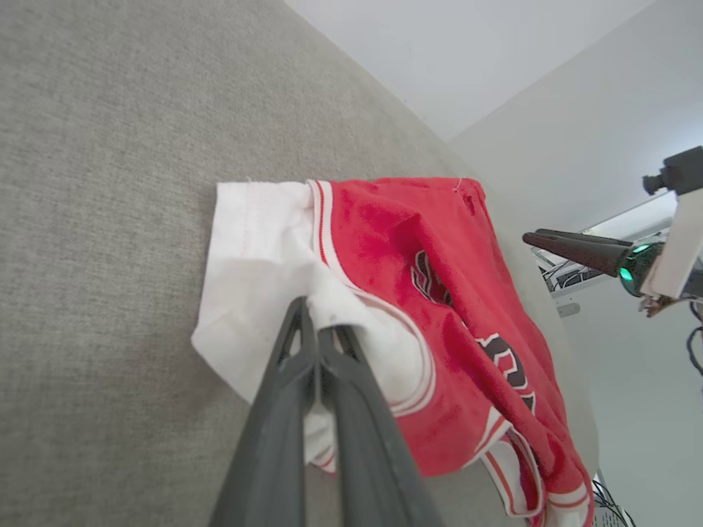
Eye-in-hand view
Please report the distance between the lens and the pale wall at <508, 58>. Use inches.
The depth is 25.0 in.

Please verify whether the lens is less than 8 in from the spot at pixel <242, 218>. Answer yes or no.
Yes.

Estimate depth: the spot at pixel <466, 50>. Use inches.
Maybe 23.5 in.

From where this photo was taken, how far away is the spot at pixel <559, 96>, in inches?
Roughly 32.2 in.

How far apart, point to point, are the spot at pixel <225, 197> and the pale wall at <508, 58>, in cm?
Close to 67.0 cm.

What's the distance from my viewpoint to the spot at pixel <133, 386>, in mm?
106 mm or so.

